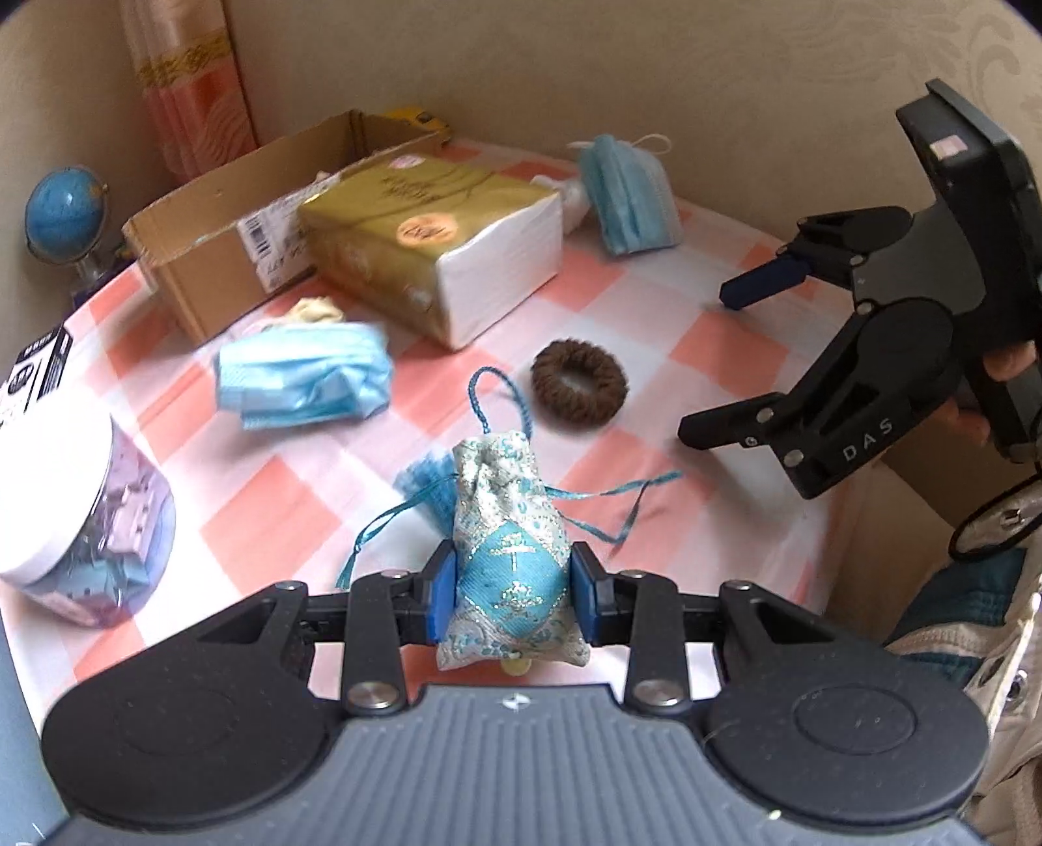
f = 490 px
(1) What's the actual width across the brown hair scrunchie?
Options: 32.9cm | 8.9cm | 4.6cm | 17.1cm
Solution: 4.6cm
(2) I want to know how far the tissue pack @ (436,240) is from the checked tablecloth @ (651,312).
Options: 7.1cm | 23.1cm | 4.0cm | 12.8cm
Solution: 12.8cm
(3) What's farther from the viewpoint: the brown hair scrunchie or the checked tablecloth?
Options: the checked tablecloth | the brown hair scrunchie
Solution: the checked tablecloth
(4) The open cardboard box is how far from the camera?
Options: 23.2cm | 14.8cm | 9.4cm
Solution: 23.2cm
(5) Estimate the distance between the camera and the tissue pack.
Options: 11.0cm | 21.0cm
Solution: 21.0cm
